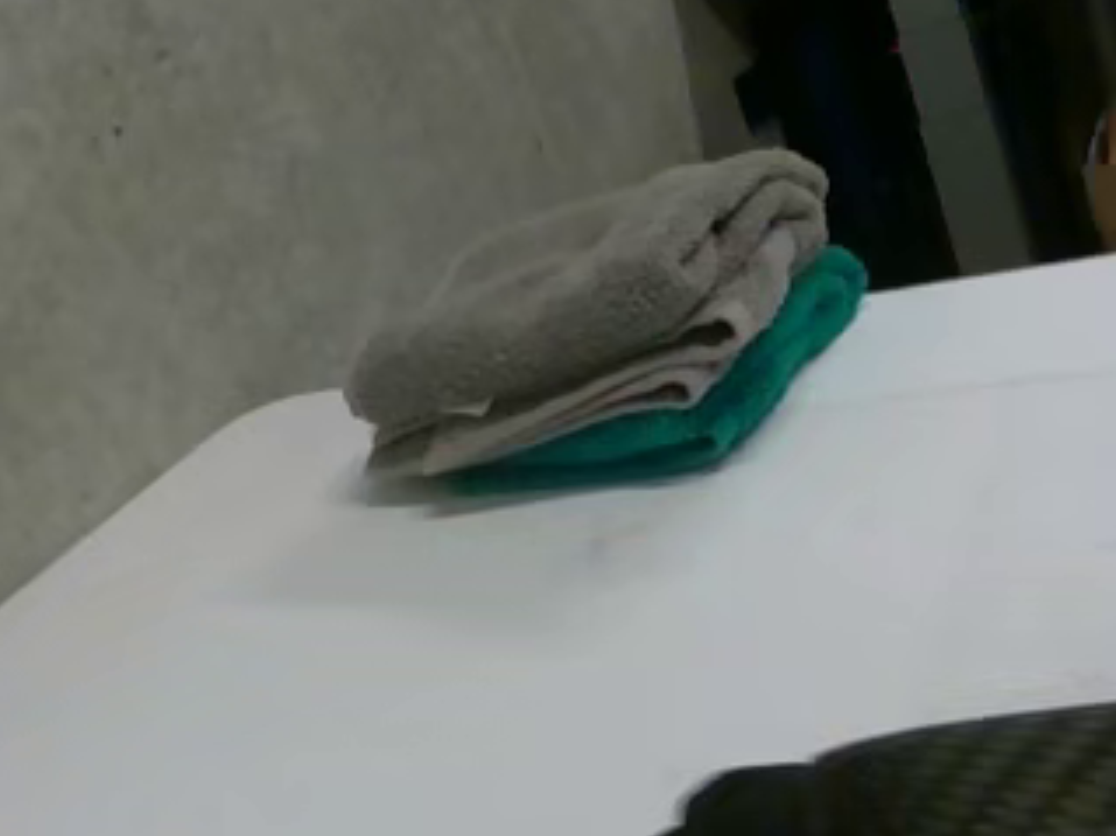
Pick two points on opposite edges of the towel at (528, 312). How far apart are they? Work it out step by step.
True size ≈ 24.5 cm
Edges: (348, 390), (824, 187)
Apparent size = √((824 - 348)² + (390 - 187)²) = 517 px
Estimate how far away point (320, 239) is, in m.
1.06
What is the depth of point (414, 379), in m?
0.64
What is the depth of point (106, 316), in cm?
87.6
